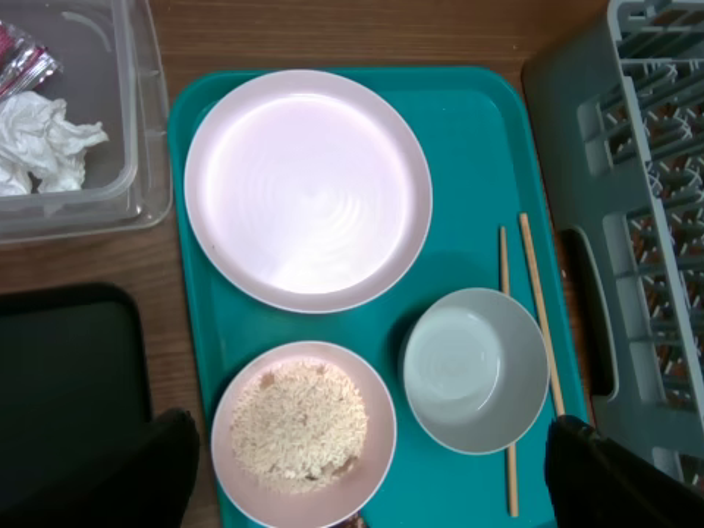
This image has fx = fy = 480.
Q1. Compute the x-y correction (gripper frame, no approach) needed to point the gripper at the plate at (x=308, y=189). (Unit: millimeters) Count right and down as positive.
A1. -51, 39

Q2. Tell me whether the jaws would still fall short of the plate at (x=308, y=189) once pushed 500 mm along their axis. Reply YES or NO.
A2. NO.

